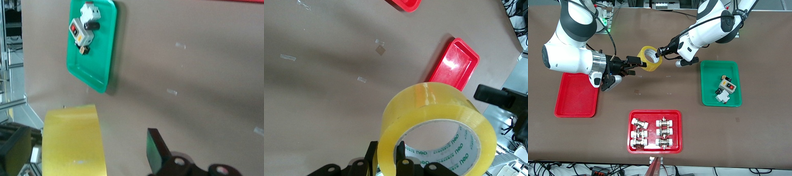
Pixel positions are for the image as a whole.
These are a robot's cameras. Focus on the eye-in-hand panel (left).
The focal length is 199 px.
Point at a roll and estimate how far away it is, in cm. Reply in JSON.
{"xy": [73, 144], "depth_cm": 16.7}
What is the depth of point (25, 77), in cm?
147.0
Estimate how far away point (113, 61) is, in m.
0.70
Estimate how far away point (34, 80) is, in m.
1.33
